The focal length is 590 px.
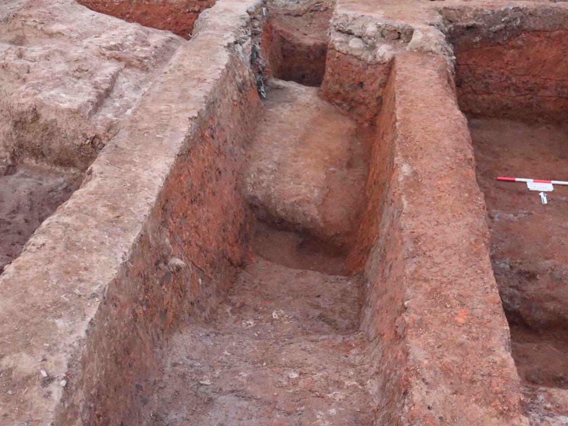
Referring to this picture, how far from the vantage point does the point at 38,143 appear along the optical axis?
395 cm

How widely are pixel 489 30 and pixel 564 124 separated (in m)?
1.11

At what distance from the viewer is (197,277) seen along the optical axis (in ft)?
10.2

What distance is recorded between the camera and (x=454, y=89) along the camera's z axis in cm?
438

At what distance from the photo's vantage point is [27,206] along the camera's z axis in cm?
372

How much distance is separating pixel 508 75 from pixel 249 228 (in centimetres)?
292

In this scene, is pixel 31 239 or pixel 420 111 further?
pixel 420 111

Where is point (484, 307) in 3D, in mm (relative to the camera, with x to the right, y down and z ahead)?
(791, 374, 2339)

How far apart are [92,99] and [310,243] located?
5.80 ft

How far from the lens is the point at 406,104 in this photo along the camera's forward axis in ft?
12.4

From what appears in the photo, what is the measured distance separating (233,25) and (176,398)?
314cm

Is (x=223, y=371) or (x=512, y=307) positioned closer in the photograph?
(x=223, y=371)

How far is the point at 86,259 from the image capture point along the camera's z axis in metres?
2.30

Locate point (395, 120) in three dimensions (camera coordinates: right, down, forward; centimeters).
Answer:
(69, -57, 368)

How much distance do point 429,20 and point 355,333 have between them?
9.59ft

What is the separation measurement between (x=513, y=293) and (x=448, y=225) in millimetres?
1099

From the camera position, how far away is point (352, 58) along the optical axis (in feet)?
15.4

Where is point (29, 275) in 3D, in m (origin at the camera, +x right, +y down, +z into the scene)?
(-0.95, 0.23, 2.18)

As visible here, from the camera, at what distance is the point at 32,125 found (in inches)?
155

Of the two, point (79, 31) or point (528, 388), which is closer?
point (528, 388)

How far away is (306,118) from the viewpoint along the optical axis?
4.73m

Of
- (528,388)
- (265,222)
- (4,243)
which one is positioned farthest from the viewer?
(265,222)

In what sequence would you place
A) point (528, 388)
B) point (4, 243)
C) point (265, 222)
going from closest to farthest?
point (528, 388)
point (4, 243)
point (265, 222)
